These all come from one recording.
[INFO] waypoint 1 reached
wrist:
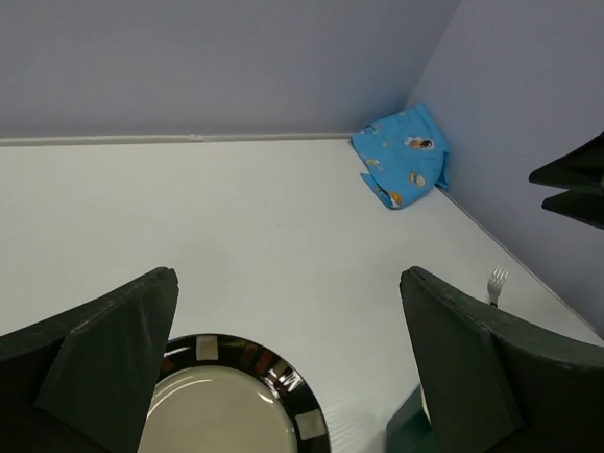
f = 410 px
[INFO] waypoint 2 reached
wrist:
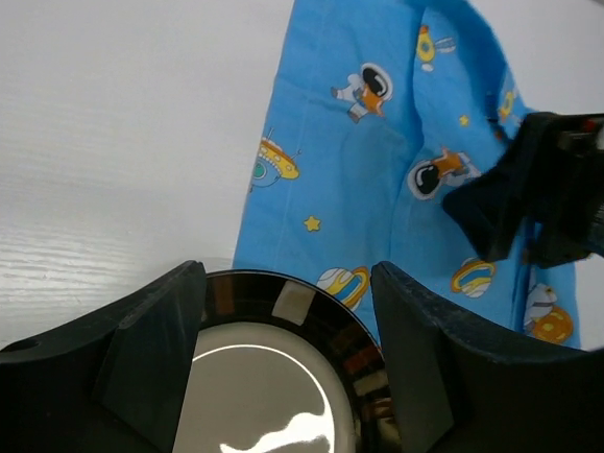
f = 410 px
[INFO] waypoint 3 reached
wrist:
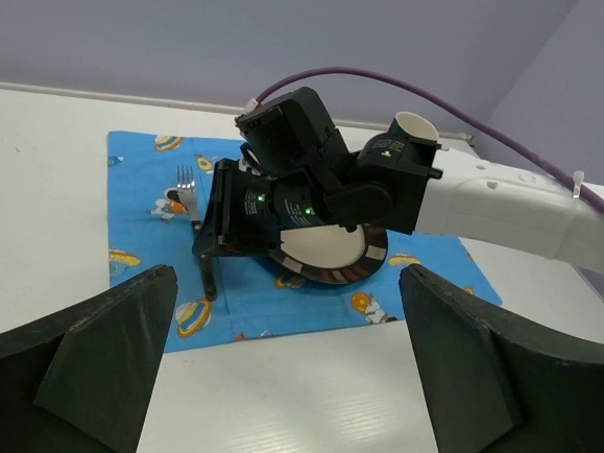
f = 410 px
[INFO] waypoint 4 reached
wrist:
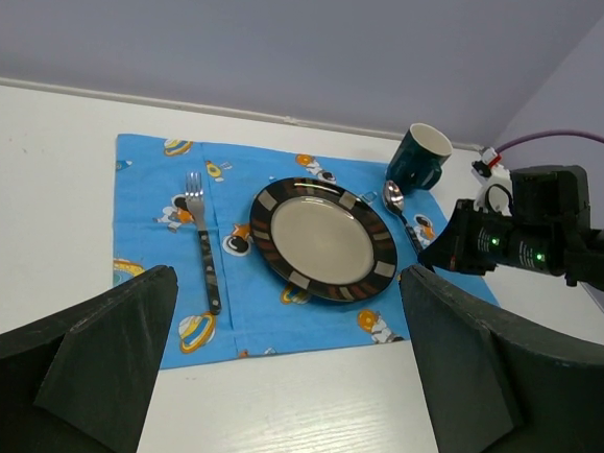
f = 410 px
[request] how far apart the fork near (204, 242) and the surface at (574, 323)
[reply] around 62.4 cm
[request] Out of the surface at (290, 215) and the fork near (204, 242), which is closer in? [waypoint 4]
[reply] the fork near (204, 242)
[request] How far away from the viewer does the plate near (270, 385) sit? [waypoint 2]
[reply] around 26.0 cm
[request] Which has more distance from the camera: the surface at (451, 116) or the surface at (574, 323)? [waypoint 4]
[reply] the surface at (451, 116)
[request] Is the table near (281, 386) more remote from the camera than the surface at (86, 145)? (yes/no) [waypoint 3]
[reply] no
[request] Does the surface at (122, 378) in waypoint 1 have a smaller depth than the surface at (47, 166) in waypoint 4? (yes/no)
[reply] yes
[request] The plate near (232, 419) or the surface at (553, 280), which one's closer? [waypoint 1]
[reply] the plate near (232, 419)
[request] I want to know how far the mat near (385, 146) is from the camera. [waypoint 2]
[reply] around 34.3 cm
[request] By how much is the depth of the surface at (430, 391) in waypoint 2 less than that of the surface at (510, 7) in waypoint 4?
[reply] 65.1 cm
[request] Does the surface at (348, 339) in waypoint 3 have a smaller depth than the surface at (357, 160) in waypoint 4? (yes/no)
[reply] yes
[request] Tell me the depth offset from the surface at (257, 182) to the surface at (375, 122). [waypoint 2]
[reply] around 5.6 cm
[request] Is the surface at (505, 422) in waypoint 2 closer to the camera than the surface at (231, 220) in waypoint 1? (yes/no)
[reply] yes
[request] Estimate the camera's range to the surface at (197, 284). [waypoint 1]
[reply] around 51.9 cm
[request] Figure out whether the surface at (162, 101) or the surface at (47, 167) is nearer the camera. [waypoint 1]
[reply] the surface at (47, 167)
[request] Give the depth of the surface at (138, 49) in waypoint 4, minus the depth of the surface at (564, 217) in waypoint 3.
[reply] 33.6 cm
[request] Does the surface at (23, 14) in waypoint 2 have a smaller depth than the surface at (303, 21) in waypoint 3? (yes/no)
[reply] yes
